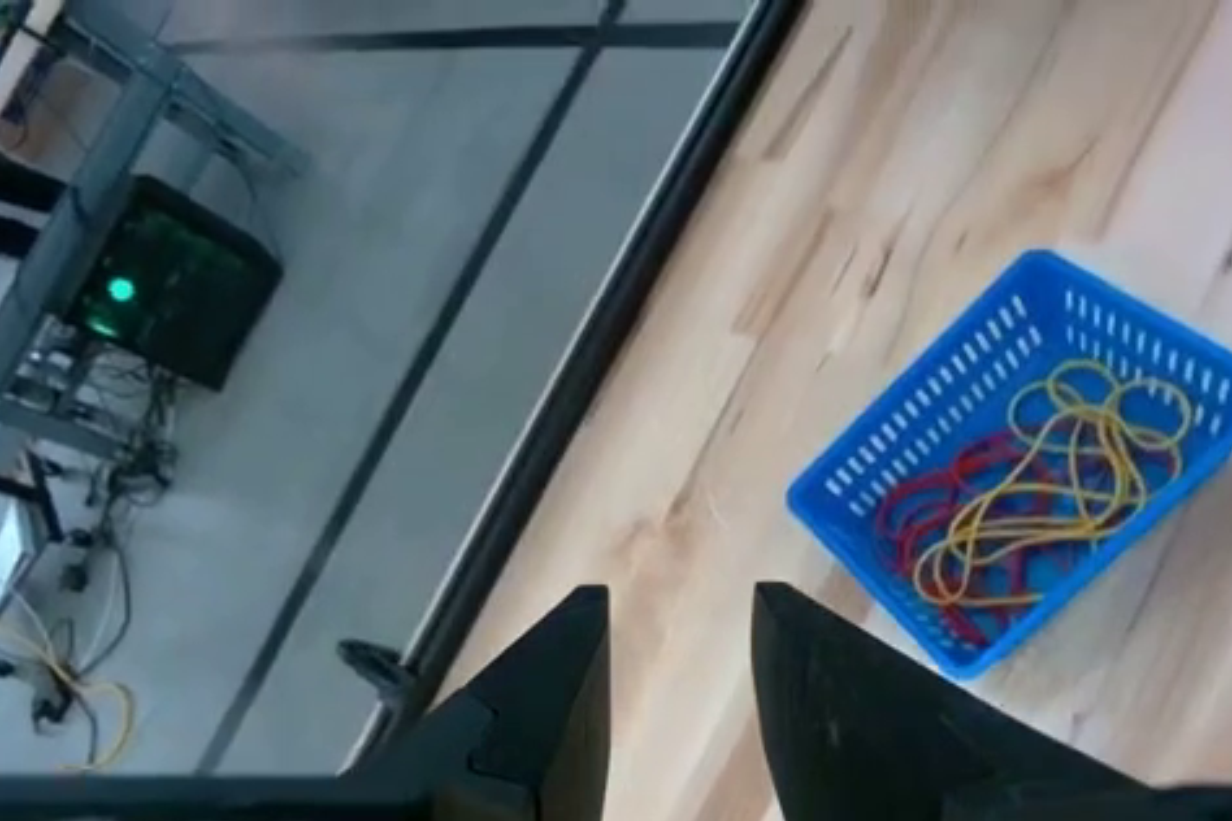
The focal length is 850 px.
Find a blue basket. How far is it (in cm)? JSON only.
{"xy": [1048, 315], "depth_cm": 37.3}
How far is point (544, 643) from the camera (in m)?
0.09
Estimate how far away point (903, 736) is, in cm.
6.7
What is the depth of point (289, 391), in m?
2.44
